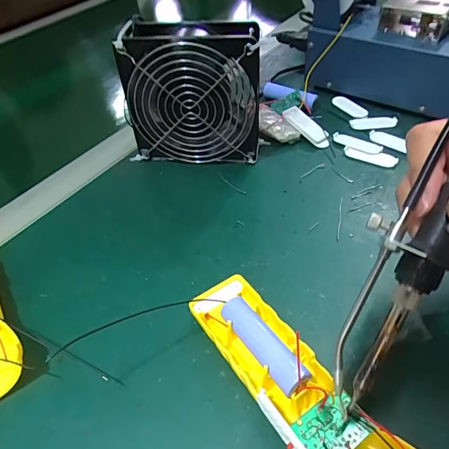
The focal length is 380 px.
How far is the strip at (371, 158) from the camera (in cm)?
38.7
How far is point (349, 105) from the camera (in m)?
0.45
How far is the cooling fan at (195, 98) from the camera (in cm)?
36.1
